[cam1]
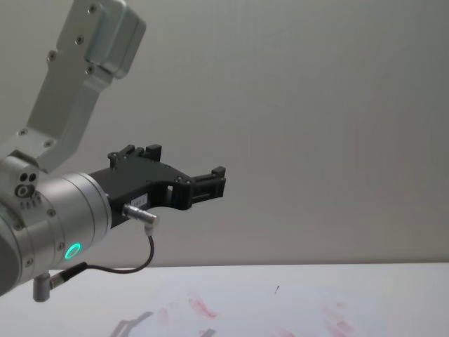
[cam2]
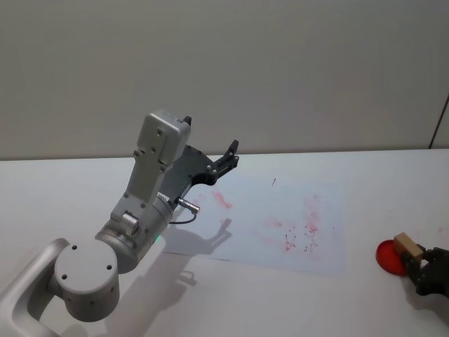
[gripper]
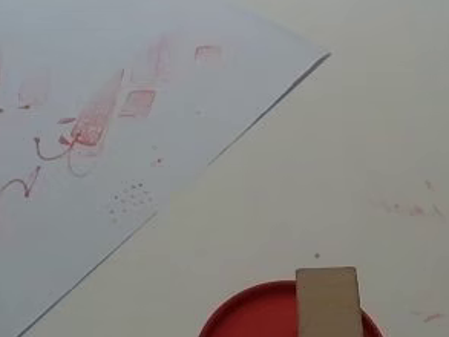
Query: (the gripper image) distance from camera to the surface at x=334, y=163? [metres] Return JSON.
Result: {"estimate_m": 0.272}
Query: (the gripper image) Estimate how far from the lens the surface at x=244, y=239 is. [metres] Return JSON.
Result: {"estimate_m": 0.244}
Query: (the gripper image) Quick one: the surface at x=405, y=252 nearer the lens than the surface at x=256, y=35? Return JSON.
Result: {"estimate": true}
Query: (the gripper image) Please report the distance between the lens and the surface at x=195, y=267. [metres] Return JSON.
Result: {"estimate_m": 0.235}
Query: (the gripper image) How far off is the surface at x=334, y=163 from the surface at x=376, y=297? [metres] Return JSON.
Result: {"estimate_m": 0.072}
